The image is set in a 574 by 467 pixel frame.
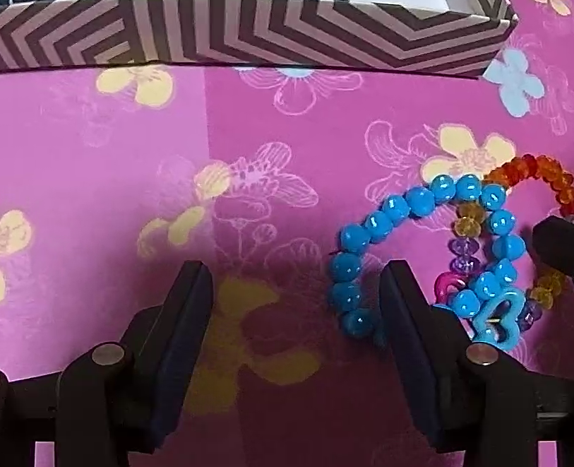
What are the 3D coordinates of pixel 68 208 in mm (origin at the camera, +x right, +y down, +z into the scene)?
(-73, -6, 133)

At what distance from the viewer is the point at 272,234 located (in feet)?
0.457

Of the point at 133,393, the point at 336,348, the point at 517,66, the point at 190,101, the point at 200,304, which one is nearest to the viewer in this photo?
the point at 133,393

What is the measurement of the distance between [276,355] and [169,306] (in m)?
0.042

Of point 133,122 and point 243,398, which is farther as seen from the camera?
point 133,122

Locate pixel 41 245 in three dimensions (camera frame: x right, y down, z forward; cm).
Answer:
(-8.1, 0.7, 12.8)

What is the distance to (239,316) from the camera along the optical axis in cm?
13.0

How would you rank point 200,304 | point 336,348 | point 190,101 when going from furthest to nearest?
point 190,101 > point 336,348 > point 200,304

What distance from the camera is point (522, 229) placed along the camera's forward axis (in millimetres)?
149

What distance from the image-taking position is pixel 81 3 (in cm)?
11.5

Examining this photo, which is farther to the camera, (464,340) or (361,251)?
(361,251)

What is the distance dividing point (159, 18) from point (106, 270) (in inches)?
3.31

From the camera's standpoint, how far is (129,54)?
0.145m

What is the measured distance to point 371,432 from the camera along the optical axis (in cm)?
12.2

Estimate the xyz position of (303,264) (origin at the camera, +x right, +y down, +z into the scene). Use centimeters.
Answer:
(0.5, 1.0, 13.7)

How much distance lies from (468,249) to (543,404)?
2.99 inches

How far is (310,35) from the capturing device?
141mm

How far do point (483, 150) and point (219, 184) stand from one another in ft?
0.342

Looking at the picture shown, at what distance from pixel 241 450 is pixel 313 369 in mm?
33

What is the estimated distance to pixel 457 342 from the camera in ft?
0.282

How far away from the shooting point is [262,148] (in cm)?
14.8

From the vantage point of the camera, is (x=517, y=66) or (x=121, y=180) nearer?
(x=121, y=180)

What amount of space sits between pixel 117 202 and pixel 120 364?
0.072 metres
